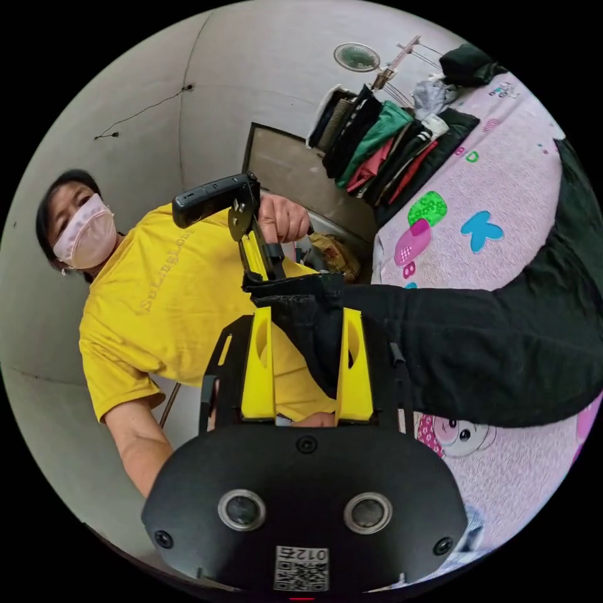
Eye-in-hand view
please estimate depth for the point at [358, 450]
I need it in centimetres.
approx. 4.2 cm
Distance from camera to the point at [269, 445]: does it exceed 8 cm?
nope
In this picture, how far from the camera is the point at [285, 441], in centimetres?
approx. 4.4 cm
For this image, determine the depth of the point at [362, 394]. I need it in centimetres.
approx. 6.5 cm
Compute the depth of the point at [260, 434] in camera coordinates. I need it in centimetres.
approx. 4.6 cm
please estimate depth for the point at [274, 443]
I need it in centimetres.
approx. 4.4 cm
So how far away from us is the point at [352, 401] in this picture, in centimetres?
approx. 6.3 cm
